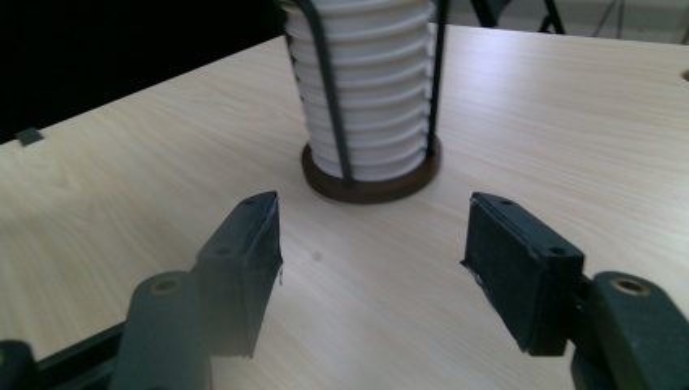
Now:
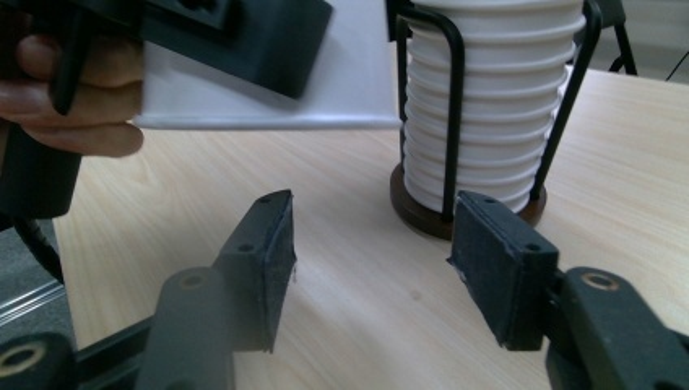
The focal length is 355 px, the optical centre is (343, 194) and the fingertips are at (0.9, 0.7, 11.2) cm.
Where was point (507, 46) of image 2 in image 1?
[362, 13]
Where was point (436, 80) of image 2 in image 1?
[308, 53]
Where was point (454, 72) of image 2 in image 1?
[317, 44]
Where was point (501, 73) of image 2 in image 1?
[362, 40]
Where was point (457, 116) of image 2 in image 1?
[332, 85]
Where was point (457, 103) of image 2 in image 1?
[328, 73]
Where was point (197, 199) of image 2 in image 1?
[120, 197]
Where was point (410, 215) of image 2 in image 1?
[320, 185]
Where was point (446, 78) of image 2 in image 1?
[314, 51]
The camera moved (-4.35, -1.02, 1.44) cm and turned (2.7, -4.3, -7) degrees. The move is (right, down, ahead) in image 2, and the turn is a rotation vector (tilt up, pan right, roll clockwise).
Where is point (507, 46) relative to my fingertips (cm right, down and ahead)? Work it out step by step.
Same point in image 1: (362, 13)
Lens distortion: small
With the camera's turn undone = (362, 13) rotated by (-2.7, 4.3, 7) degrees = (409, 37)
Shift in x = 409 − 507 = -98 px
Pixels from centre = 409 − 343 = 66 px
Depth = (focal length × move right − pixels from centre × move ahead) ÷ shift = (355 × (-4.35) − 66 × 1.44) ÷ (-98) = (-1544.25 − 95.04) ÷ (-98) = -1639.29 ÷ (-98) = 16.7 cm
Right of the camera = (x − centre x) × depth ÷ focal length = (507 − 343) × 16.7 ÷ 355 = 7.7 cm
Down from the camera = (y − centre y) × depth ÷ focal length = (46 − 194) × 16.7 ÷ 355 = -7.0 cm
Offset = (right, down, depth) − fingertips = (7.7, -7.0, 16.7) − (0.9, 0.7, 11.2) = (6.8, -7.7, 5.5) cm
Would the fingertips close on that exact spot? no
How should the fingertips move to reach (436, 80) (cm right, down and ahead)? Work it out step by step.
Same point in image 1: (308, 53)
Lens distortion: small
With the camera's turn undone = (308, 53) rotated by (-2.7, 4.3, 7) degrees = (351, 71)
Shift in x = 351 − 436 = -85 px
Pixels from centre = 351 − 343 = 8 px
Depth = (focal length × move right − pixels from centre × move ahead) ÷ shift = (355 × (-4.35) − 8 × 1.44) ÷ (-85) = (-1544.25 − 11.52) ÷ (-85) = -1555.77 ÷ (-85) = 18.3 cm
Right of the camera = (x − centre x) × depth ÷ focal length = (436 − 343) × 18.3 ÷ 355 = 4.8 cm
Down from the camera = (y − centre y) × depth ÷ focal length = (80 − 194) × 18.3 ÷ 355 = -5.9 cm
Offset = (right, down, depth) − fingertips = (4.8, -5.9, 18.3) − (0.9, 0.7, 11.2) = (3.9, -6.6, 7.1) cm
Would the fingertips close on that exact spot? no
